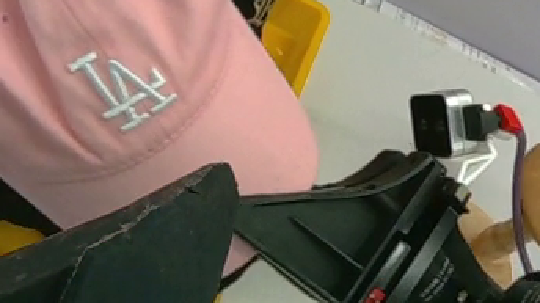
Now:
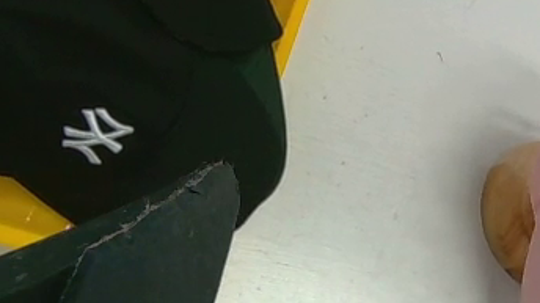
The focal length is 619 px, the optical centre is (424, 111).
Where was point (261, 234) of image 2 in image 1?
[251, 295]
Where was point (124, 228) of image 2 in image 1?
on the gripper
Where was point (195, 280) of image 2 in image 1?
on the gripper
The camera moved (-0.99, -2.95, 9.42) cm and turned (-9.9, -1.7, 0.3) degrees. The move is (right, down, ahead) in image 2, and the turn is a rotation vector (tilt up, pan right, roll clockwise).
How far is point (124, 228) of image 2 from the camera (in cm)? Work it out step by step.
Match in image 1: it moves with the camera, so can't triangulate
Depth ≈ 10.1 cm
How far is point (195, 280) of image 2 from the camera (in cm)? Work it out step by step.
Match in image 1: it moves with the camera, so can't triangulate
Depth ≈ 12.5 cm
